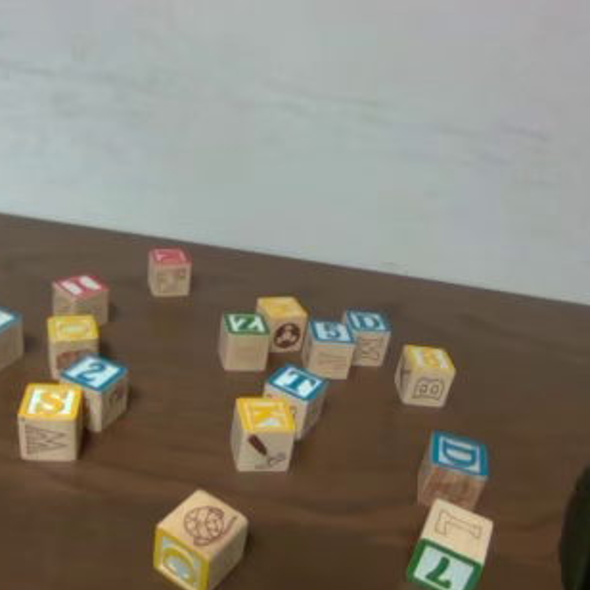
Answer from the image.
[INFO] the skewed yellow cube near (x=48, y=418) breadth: 1.2 in
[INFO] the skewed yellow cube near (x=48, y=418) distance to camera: 12.7 in
